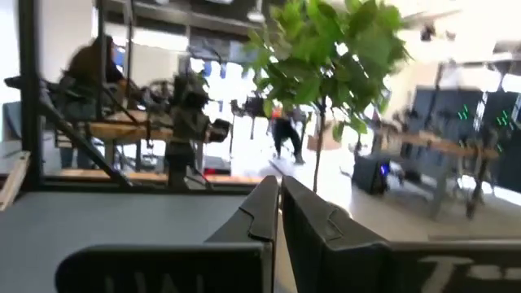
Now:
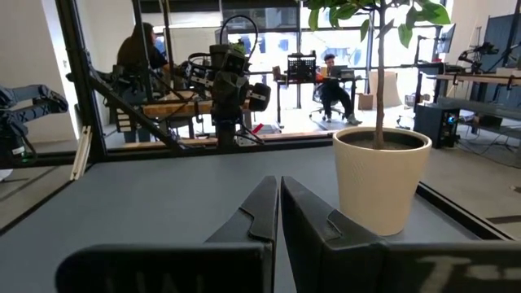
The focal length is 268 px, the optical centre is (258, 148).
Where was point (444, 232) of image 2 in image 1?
out of view
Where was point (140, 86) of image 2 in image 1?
[89, 101]
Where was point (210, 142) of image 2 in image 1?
[159, 180]
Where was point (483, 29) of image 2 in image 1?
[413, 96]
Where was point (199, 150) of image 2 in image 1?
[148, 188]
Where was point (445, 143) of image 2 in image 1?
[377, 192]
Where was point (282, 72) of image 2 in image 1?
[240, 106]
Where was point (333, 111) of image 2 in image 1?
[283, 146]
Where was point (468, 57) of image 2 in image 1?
[400, 118]
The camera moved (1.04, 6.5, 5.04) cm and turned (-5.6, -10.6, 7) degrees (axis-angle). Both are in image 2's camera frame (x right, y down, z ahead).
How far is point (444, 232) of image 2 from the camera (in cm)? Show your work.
In image 1: out of view, so can't triangulate
Depth by eye ≈ 38.3 cm
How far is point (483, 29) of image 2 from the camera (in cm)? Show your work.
In image 1: (413, 96)
Lens distortion: small
Corrected for the turn = (413, 96) rotated by (5.6, 10.6, -7) degrees = (483, 33)
Disparity in y = 33 - 29 = 4 px, too small to triangulate
Depth by eye ≈ 336.8 cm
